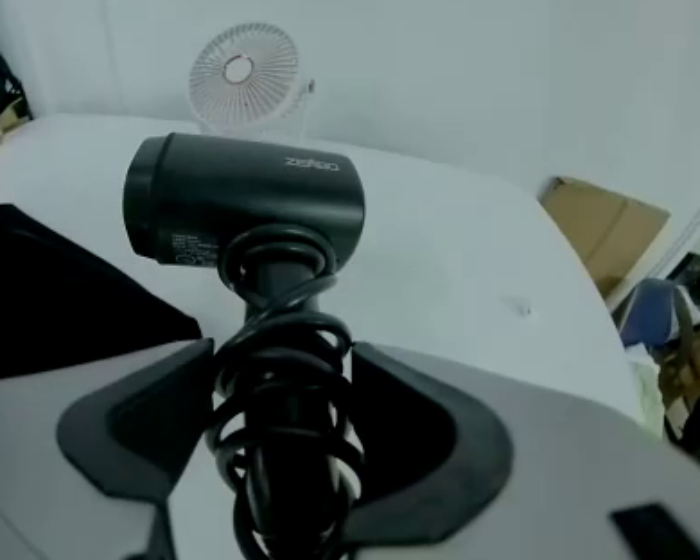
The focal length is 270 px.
Operator: Camera-to-spot at (469,252) range?
Robot: approximately 28.2 cm
Operator: How far away from the viewer does the spot at (149,36) sit?
Robot: approximately 29.8 cm
Operator: How far is it from the spot at (149,36) over to the spot at (289,4)?
Robot: approximately 30.3 cm
Operator: Given 49 cm, is the spot at (365,286) nearer the camera than that?
Robot: yes
Operator: Depth-wise, the spot at (76,78) or the spot at (533,293): which comes first?
Robot: the spot at (533,293)
